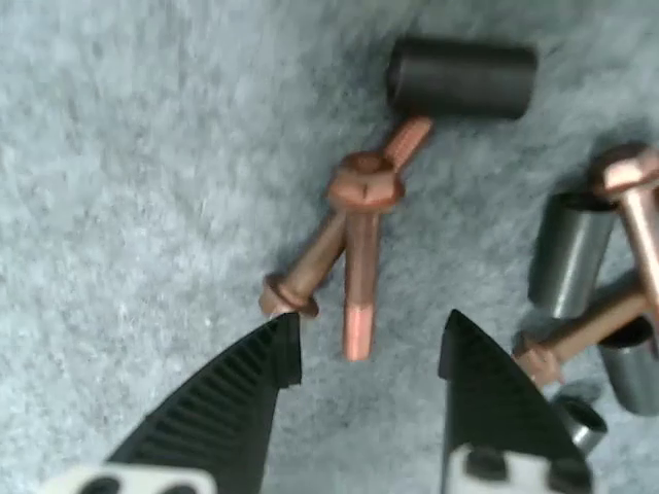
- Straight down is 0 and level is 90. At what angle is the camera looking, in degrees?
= 25
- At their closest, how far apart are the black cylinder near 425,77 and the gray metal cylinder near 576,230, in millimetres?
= 30
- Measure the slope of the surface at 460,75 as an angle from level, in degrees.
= 6
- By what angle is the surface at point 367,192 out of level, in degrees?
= 8
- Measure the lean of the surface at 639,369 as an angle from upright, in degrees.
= 82
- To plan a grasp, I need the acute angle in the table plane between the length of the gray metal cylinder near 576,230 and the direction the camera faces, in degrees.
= 5
